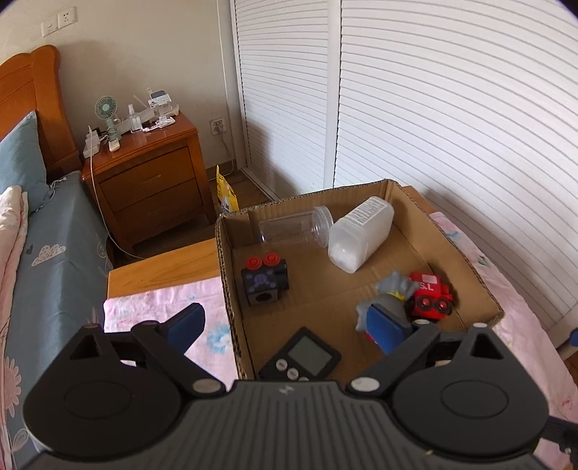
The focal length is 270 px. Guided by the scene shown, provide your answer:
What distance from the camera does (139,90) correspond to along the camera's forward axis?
0.97 meters

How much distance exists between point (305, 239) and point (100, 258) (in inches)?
29.71

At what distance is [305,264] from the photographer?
1.111 feet

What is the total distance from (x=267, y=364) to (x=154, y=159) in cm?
90.2

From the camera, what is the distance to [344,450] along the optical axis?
3.9cm

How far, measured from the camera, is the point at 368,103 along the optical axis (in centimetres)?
57.2

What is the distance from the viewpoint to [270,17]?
2.367 feet

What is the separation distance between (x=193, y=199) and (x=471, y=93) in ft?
3.48

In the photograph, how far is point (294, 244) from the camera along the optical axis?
0.36 m

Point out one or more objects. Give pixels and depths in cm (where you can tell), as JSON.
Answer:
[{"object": "black timer", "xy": [302, 356], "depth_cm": 24.5}, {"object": "cardboard box", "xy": [481, 286], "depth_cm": 22.4}, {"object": "clear jar", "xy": [294, 228]}, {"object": "bed", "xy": [43, 260]}, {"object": "white container", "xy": [361, 233], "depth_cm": 28.9}, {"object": "red toy car", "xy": [430, 297], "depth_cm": 25.5}]

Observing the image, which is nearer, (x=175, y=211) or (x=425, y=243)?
(x=425, y=243)

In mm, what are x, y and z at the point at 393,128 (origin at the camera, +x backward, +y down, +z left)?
(-544, -262, -249)

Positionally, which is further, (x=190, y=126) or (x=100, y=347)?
(x=190, y=126)

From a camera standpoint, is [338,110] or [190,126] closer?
[338,110]

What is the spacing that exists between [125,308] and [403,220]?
0.40 m

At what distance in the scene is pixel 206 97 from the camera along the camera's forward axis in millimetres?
1195

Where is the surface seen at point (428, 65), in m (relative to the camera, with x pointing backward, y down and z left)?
(-0.383, -0.344, -0.276)

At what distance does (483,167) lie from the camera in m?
0.39
